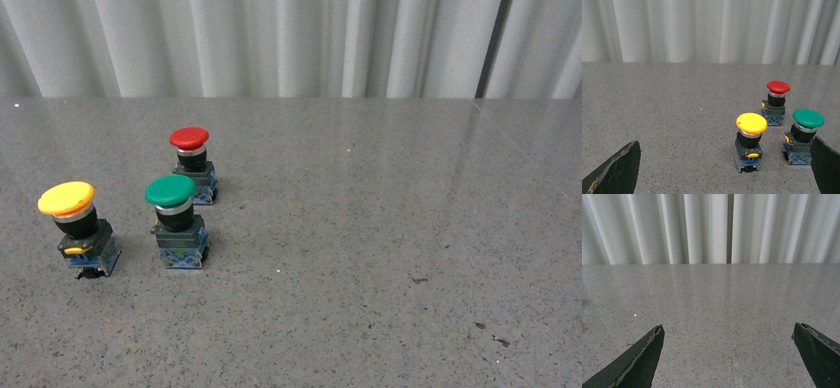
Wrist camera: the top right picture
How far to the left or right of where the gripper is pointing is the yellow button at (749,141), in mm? Best guess: 51 mm right.
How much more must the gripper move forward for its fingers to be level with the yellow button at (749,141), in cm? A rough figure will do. About 12 cm, forward only.
